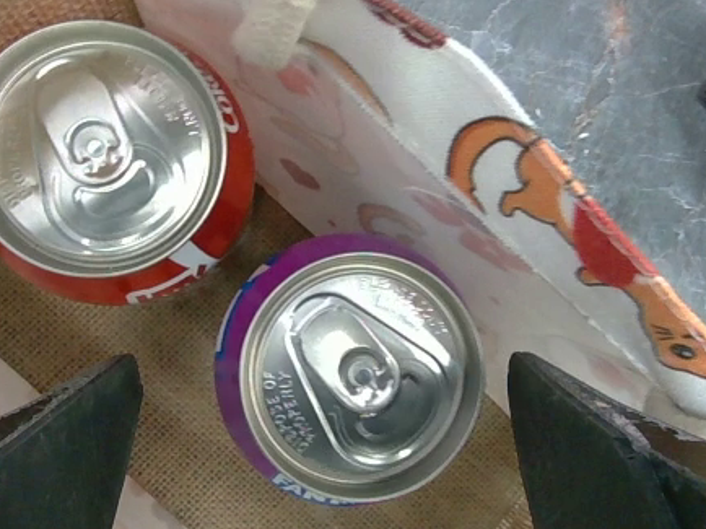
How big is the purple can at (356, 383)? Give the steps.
Real size ≈ 5.9 cm
Opposite edges: (273, 258), (424, 484)
Size in the image = √((424 − 273)² + (484 − 258)²) = 272 px
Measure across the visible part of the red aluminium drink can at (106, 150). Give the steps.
Real size ≈ 6.0 cm
Opposite edges: (106, 21), (106, 303)
Size in the image = 303 − 21 = 282 px
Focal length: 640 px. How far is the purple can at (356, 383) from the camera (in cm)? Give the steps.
Depth = focal length × real size / size in the image = 640 × 5.9 / 272 = 13.9 cm
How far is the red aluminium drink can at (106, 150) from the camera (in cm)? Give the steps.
Depth = focal length × real size / size in the image = 640 × 6.0 / 282 = 13.6 cm
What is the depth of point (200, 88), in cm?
13.4
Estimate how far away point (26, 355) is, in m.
0.23
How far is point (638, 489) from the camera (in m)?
0.09
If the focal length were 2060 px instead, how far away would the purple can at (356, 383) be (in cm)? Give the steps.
Depth = focal length × real size / size in the image = 2060 × 5.9 / 272 = 44.7 cm
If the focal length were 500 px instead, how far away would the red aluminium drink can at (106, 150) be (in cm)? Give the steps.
Depth = focal length × real size / size in the image = 500 × 6.0 / 282 = 10.6 cm
